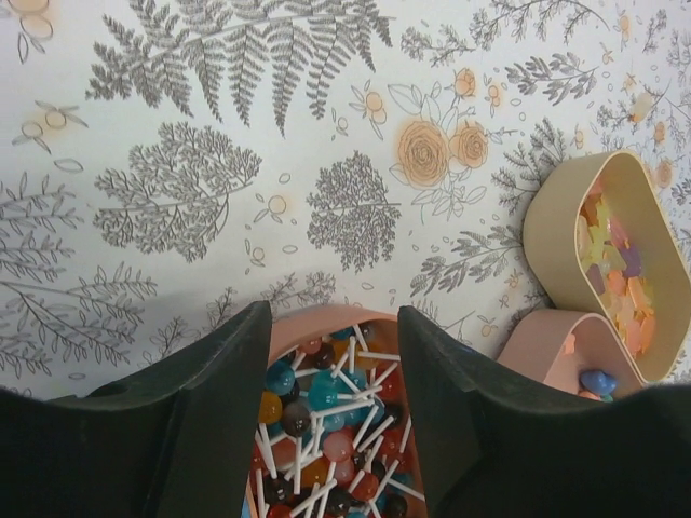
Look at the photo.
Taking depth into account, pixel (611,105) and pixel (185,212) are 353 millimeters apart.
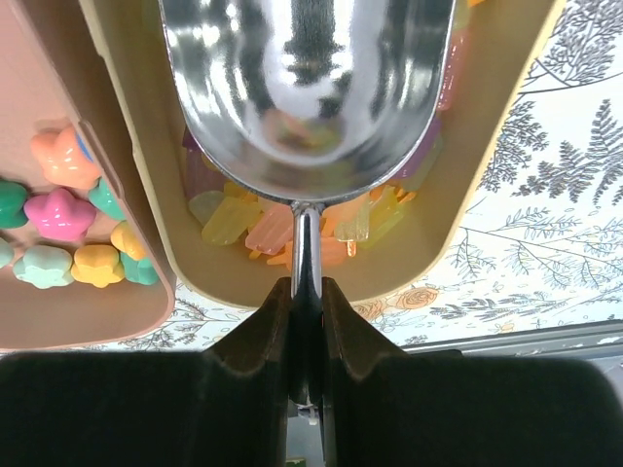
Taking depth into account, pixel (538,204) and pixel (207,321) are 205 millimeters apart.
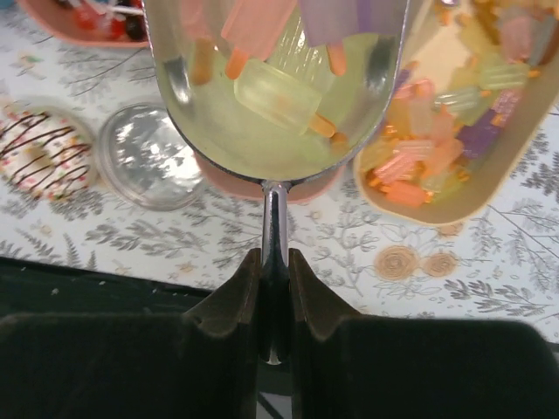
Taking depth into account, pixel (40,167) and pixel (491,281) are 391 millimeters apart.
